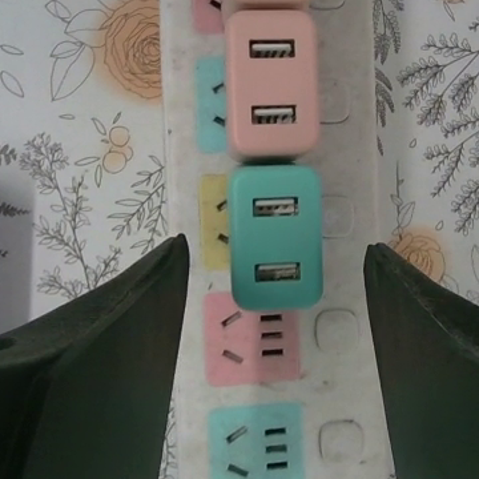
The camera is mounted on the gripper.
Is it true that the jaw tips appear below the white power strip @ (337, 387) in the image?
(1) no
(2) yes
(1) no
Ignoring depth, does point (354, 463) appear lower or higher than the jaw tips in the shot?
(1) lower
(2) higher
(1) lower
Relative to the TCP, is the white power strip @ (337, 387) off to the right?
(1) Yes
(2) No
(1) Yes
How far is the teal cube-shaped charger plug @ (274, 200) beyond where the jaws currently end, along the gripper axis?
0.8 centimeters
